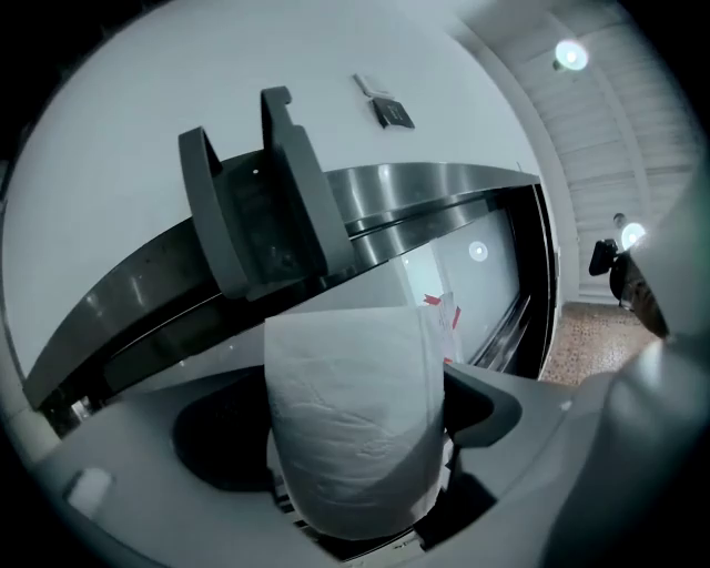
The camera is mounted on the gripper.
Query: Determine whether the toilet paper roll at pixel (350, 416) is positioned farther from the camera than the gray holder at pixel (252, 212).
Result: No
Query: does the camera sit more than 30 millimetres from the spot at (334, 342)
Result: Yes
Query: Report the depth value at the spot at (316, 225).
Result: 10.8 centimetres.
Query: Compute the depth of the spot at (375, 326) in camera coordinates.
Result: Roughly 7.1 centimetres.
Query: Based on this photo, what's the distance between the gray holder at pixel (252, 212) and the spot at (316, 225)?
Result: ~11.2 centimetres
